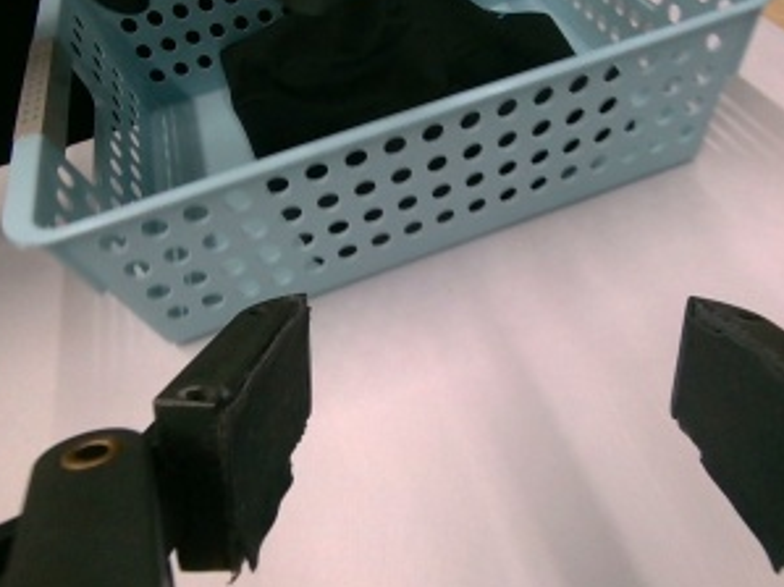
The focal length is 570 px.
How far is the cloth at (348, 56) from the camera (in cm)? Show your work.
Real span ≈ 15.8 cm
Opposite edges: (232, 95), (489, 10)
Span in pixels = √((489 - 232)² + (95 - 10)²) = 271 px
Depth = focal length · real span / span in pixels = 570 · 15.8 / 271 = 33.2 cm
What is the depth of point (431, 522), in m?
0.197
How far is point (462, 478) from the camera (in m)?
0.205
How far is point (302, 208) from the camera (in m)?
0.217
